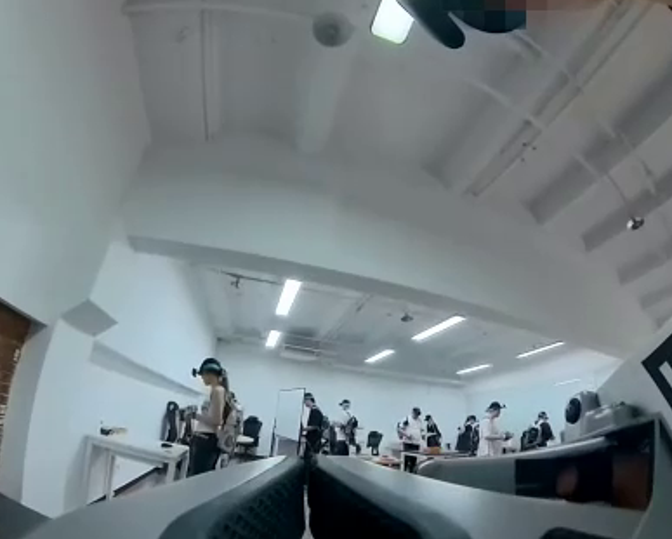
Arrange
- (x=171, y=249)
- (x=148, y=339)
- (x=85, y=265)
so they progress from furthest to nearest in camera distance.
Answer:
(x=148, y=339) → (x=171, y=249) → (x=85, y=265)

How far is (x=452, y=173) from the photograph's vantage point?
2.768 meters

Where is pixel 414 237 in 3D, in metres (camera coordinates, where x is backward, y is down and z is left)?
(-2.322, -0.289, -0.678)

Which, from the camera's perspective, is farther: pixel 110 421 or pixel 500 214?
pixel 500 214

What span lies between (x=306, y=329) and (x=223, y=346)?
190.3cm

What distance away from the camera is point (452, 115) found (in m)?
2.307

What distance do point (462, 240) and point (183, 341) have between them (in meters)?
4.128

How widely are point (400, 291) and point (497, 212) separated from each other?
184.7 cm

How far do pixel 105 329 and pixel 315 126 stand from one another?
2.359 metres

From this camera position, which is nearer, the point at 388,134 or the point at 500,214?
the point at 388,134

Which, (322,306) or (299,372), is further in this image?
(299,372)

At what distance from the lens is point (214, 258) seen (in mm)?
1837

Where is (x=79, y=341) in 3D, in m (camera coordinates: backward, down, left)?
(-1.249, 0.401, 1.716)

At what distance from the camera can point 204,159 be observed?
2092 mm

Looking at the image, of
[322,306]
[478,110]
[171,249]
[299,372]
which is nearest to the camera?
[171,249]

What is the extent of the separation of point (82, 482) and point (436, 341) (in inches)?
237.31

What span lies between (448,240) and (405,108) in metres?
1.252

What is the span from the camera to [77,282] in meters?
1.194

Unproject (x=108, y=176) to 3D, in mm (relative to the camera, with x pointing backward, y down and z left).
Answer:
(-1504, -751, 1579)

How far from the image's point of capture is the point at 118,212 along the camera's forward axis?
162.4 cm

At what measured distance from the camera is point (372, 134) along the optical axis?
2529mm

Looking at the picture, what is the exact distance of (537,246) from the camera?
3001mm

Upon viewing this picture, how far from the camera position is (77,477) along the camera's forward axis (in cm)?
115.4
